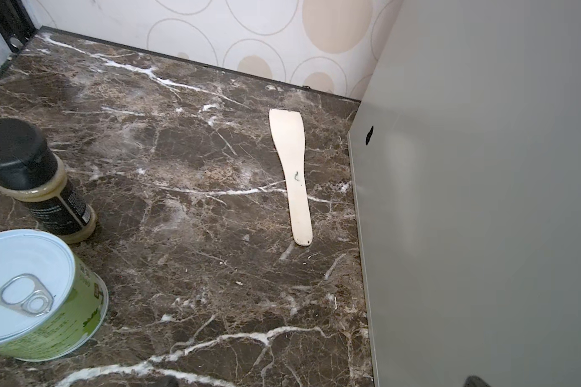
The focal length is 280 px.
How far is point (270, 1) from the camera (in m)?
0.40
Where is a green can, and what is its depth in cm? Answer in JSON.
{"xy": [8, 291], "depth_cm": 18.6}
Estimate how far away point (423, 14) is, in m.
0.25
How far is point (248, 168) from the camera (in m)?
0.36
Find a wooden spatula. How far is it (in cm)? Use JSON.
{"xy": [295, 178], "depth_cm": 36.8}
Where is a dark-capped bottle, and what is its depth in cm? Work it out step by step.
Location: (30, 178)
Endpoints: (14, 199), (55, 154)
Size in pixels = sqrt((55 - 14)^2 + (199 - 154)^2) = 61 px
Real size: about 4.1 cm
Depth = focal length * real size / size in pixels = 280 * 4.1 / 61 = 18.8 cm
